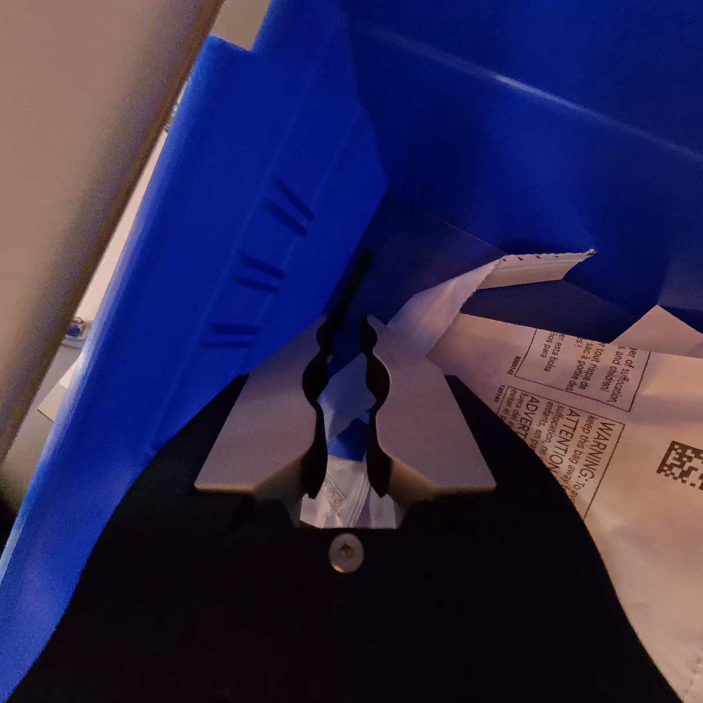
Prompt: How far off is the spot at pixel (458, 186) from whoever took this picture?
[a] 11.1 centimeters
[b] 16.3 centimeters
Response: a

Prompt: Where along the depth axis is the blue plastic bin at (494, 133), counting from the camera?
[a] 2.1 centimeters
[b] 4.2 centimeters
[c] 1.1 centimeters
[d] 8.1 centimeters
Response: d

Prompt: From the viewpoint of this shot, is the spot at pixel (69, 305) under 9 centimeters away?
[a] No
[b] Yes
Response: b

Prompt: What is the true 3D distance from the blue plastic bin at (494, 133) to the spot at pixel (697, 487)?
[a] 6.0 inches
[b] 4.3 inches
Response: b

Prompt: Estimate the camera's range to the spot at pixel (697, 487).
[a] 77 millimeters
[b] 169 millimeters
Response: a

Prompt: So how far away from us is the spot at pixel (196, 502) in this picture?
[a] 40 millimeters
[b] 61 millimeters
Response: b

